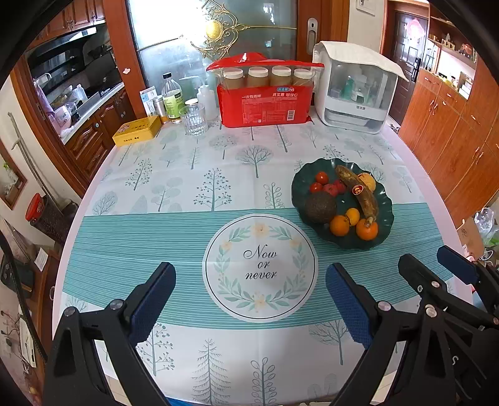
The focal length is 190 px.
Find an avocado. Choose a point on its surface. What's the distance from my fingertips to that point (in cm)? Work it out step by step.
Where the fingertips would meet: pixel (247, 261), depth ≈ 13.1 cm
Avocado: pixel (319, 205), depth ≈ 32.1 cm
Forward = object depth - fingertip depth = 32.1 - 13.1 = 19.0 cm
Right of the fingertips ≈ 12.6 cm
Down from the fingertips ≈ -4.6 cm
Straight-line distance = √(forward² + right² + down²) = √(19.0² + 12.6² + (-4.6)²) = 23.3 cm
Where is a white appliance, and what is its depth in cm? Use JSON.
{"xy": [356, 85], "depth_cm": 43.2}
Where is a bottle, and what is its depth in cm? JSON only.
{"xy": [172, 92], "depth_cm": 54.1}
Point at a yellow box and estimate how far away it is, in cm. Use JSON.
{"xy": [142, 129], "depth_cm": 54.9}
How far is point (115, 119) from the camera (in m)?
1.369
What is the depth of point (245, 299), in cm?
29.2
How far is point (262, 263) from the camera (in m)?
0.326
